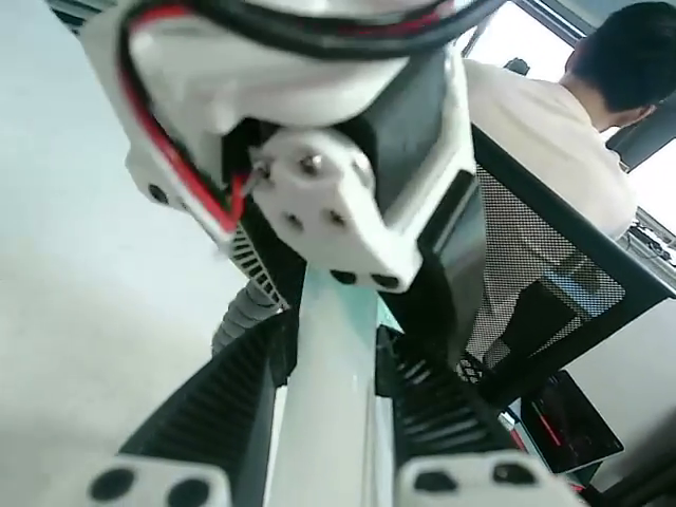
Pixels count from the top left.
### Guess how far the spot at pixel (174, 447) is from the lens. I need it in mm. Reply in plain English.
The z-distance from the camera to the spot at pixel (174, 447) is 83 mm.

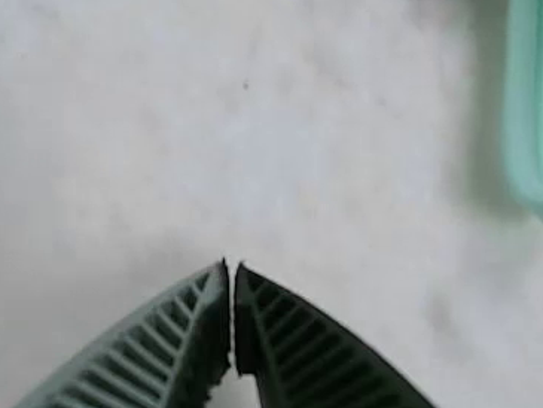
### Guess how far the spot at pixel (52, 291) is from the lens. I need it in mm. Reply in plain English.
The z-distance from the camera to the spot at pixel (52, 291) is 176 mm.

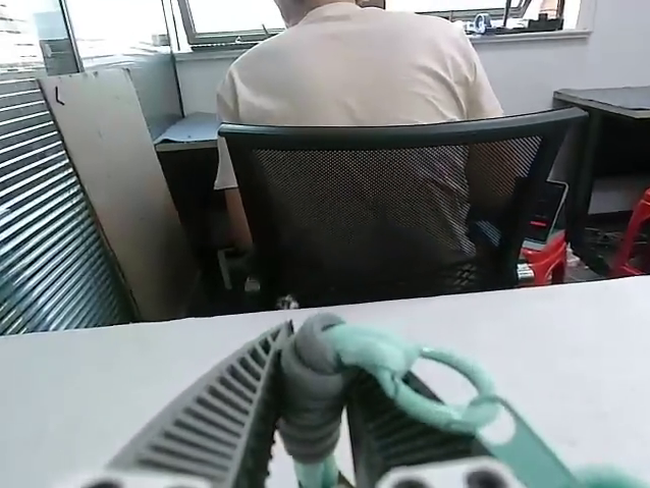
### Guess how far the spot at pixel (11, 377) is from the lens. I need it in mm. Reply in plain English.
The z-distance from the camera to the spot at pixel (11, 377) is 454 mm.

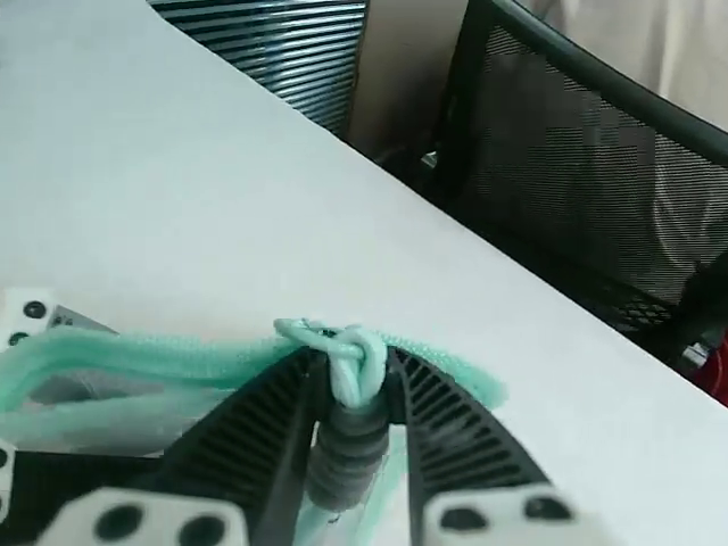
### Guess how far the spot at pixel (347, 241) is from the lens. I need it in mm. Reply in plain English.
The z-distance from the camera to the spot at pixel (347, 241) is 464 mm.

